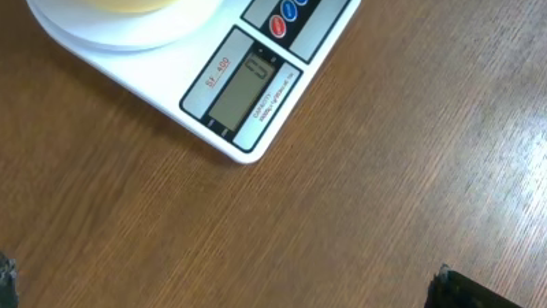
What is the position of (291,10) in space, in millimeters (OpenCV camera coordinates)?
(12, -97, 300)

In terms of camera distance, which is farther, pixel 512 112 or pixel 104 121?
pixel 512 112

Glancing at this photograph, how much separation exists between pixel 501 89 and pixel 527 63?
3.0 centimetres

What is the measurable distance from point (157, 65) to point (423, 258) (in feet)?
0.69

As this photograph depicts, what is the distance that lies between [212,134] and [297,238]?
0.283ft

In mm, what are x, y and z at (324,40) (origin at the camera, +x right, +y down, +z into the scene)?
(34, -77, 303)

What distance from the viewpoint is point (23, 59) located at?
0.29 m

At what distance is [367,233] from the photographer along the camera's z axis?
0.30m

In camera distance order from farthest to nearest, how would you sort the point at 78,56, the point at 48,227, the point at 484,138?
the point at 484,138 > the point at 78,56 > the point at 48,227

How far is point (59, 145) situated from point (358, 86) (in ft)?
0.68

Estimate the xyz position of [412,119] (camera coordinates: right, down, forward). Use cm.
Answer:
(9.5, -2.4, 31.7)

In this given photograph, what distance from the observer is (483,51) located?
0.33m

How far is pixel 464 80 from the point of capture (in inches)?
12.90

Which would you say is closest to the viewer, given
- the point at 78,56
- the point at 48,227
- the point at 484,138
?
the point at 48,227

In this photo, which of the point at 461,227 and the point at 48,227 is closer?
the point at 48,227

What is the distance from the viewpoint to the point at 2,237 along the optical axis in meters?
0.27

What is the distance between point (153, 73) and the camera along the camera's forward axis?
27.5 centimetres

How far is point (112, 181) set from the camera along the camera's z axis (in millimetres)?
282

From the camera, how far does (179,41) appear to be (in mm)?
280

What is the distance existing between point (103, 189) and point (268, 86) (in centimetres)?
12.7

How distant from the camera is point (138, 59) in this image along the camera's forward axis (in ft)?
0.90

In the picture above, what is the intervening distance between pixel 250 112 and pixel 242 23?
0.06m
